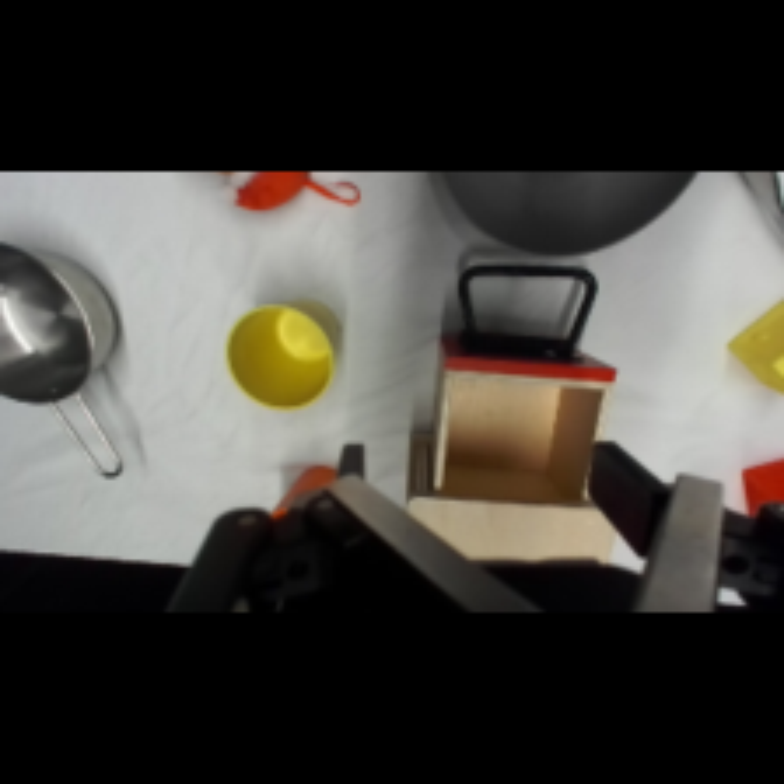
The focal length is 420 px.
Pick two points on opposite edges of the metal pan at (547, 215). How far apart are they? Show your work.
Actual size: about 12.6 cm
Edge pixels: (467, 213), (663, 213)
Size in pixels = 663 - 467 = 196 px
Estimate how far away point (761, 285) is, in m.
0.35
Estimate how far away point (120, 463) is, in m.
0.40
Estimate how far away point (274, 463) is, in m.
0.44
